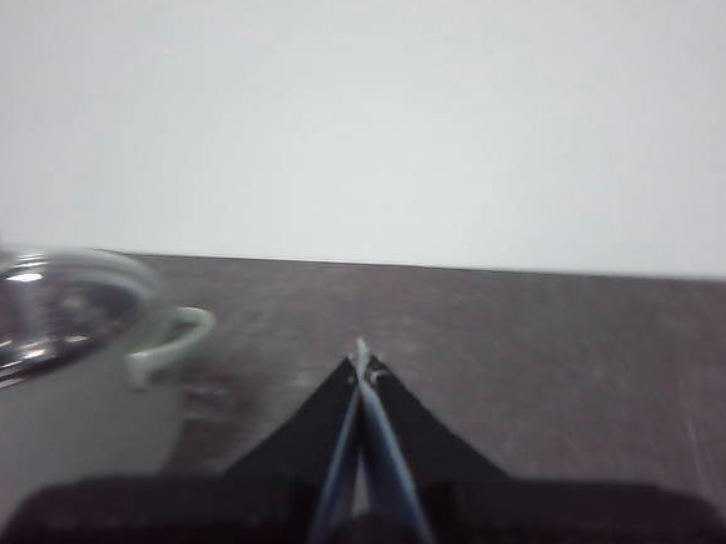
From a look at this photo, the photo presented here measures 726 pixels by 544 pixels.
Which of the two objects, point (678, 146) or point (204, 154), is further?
point (204, 154)

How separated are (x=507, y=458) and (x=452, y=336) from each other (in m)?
0.20

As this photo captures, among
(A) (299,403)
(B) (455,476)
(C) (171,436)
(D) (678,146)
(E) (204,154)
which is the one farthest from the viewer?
(E) (204,154)

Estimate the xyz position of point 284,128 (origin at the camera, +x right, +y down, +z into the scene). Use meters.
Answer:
(-0.111, -0.203, 0.790)

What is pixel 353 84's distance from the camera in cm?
74.7

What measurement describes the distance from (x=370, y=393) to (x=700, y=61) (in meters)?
0.72

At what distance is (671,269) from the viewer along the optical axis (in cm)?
74.4

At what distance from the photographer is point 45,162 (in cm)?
87.4

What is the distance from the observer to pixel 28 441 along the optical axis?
0.965 feet

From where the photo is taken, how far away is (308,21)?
0.73 meters

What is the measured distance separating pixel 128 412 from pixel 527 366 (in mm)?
362

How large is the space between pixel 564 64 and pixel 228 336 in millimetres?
515

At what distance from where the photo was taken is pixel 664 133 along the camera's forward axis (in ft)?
2.25

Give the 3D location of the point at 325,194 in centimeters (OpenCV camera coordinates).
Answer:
(-5.5, -11.3, 81.6)

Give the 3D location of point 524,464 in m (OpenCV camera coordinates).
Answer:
(0.118, 0.141, 0.415)

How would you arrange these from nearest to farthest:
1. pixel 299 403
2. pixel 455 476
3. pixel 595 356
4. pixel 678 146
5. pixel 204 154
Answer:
pixel 455 476, pixel 299 403, pixel 595 356, pixel 678 146, pixel 204 154

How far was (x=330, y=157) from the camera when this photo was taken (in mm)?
793

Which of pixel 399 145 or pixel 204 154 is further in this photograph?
pixel 204 154

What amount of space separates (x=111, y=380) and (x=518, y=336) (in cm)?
41.4

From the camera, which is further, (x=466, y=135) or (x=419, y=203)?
(x=419, y=203)

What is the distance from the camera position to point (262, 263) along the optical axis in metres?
0.85

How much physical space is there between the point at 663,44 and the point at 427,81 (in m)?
0.28

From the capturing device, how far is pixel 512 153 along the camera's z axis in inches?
28.96
